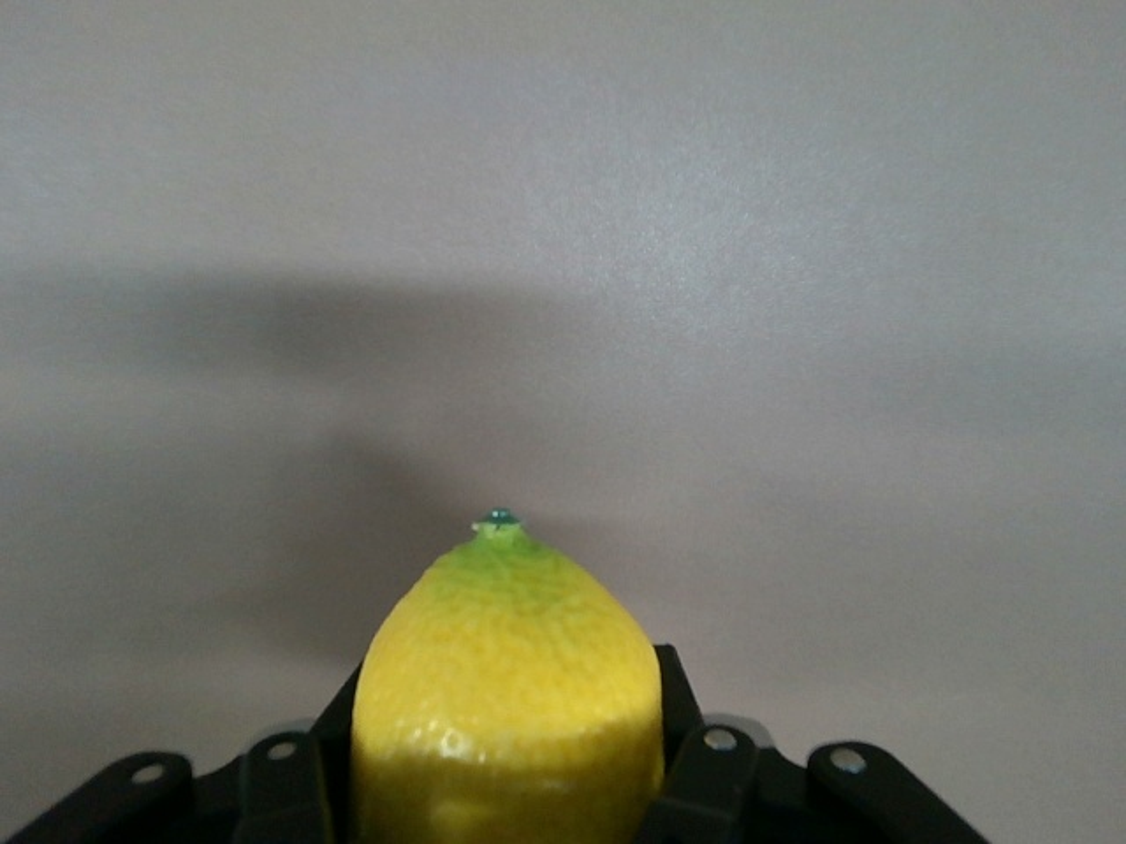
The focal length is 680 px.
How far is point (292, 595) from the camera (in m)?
0.244
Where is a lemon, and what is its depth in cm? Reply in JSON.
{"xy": [505, 711], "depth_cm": 11.0}
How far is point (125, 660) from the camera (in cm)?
24.6
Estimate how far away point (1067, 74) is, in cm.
21.9
